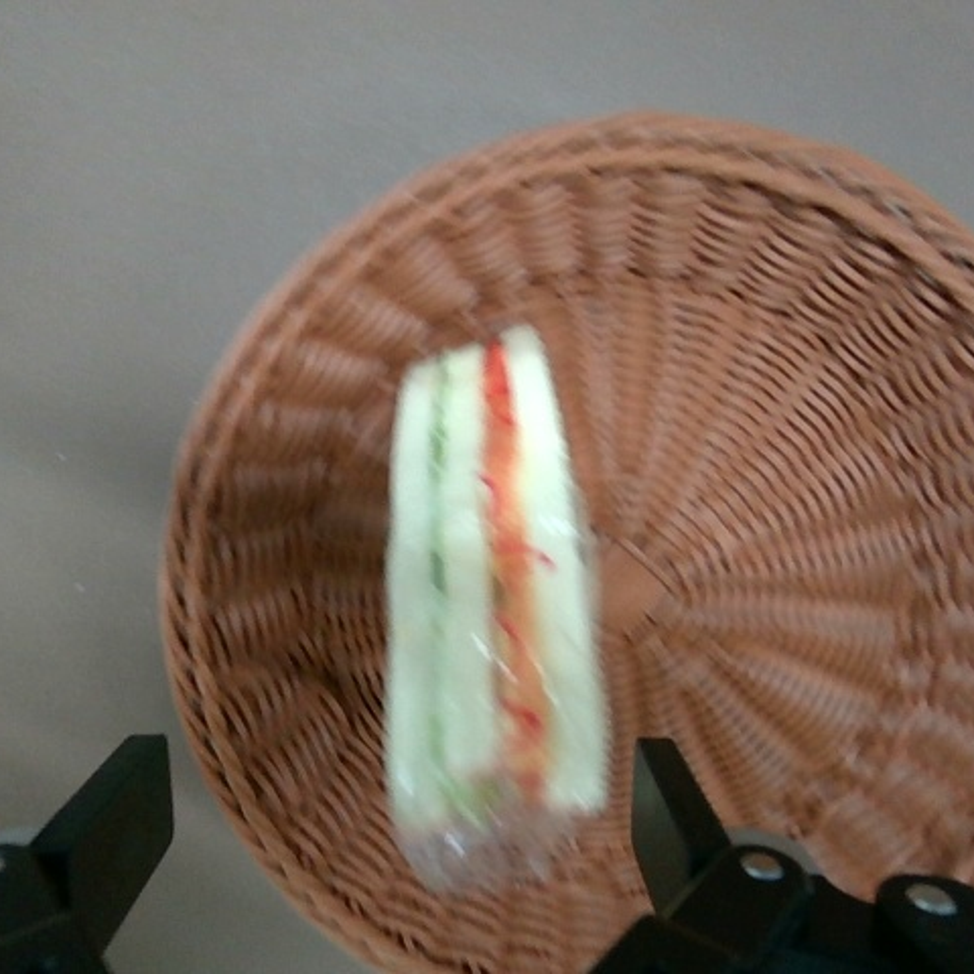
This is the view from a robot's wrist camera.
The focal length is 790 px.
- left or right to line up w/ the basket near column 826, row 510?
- For the basket near column 826, row 510, it's right.
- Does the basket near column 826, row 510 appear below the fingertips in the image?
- No.
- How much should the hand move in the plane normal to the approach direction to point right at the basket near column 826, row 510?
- You'd move 13.6 centimetres right and 3.0 centimetres up.
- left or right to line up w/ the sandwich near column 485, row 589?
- For the sandwich near column 485, row 589, it's right.
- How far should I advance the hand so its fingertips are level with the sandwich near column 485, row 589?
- The sandwich near column 485, row 589: 3.6 centimetres.
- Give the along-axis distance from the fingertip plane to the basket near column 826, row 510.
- 11.0 centimetres forward.
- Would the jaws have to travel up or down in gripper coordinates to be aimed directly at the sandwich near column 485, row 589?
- It's up in the gripper's frame.
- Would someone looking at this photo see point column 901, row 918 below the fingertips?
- Yes.
